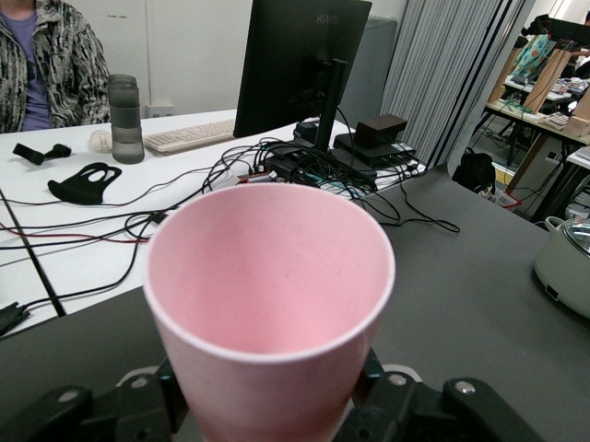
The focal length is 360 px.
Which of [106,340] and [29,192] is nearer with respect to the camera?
[106,340]

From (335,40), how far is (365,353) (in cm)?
99.9

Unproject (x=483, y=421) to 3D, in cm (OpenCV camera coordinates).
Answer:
(4.8, 5.1, 9.1)

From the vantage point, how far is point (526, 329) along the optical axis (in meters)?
0.713

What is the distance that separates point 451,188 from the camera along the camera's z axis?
3.903 ft

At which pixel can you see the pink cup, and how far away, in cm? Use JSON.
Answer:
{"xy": [270, 304], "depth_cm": 15.4}

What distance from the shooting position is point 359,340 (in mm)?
85

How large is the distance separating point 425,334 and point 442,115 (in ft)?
6.391

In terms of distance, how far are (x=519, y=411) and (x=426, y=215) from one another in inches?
21.81

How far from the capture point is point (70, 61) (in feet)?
4.286

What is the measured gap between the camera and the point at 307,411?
9.1cm

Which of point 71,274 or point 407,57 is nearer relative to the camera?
point 71,274

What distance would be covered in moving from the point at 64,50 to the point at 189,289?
5.123 ft

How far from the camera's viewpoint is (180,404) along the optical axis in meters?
0.130

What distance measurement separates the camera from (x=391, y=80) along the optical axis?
244.5 cm

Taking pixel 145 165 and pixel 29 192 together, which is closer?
pixel 29 192

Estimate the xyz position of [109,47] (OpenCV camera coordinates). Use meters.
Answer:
(-1.018, -0.958, 1.907)

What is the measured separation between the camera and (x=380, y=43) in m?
2.271
